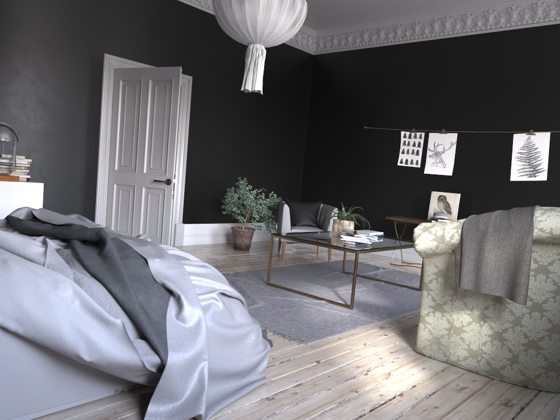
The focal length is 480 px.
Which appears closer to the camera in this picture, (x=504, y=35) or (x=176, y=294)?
(x=176, y=294)

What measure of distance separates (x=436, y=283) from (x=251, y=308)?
5.35 feet

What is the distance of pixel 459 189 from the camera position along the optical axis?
290 inches

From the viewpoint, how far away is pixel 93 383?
92.3 inches

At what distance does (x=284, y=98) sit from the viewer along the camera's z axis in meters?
8.74

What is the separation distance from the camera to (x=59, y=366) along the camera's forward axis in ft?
7.23

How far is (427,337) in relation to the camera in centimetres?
340

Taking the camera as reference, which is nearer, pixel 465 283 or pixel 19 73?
pixel 465 283

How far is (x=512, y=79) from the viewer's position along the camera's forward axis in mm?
6858

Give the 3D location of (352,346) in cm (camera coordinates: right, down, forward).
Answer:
(52, 92, 349)

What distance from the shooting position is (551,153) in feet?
21.4

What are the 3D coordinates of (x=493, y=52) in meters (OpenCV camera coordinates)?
(3.09, -2.43, 7.02)

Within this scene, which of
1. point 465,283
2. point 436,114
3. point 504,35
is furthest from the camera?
point 436,114

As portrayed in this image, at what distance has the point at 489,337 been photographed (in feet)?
10.2

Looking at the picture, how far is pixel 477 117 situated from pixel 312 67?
11.1 feet

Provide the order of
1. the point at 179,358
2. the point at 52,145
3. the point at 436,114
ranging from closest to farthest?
the point at 179,358
the point at 52,145
the point at 436,114

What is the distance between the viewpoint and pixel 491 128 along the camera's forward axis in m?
7.04

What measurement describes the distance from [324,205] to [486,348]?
14.9ft

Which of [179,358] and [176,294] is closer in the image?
[179,358]

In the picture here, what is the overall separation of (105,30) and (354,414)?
5.61m

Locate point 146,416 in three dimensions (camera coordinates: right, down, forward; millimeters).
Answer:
(-605, 890, 2193)

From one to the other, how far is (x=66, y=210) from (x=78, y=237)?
3.80m

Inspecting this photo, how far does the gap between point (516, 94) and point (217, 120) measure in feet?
14.4
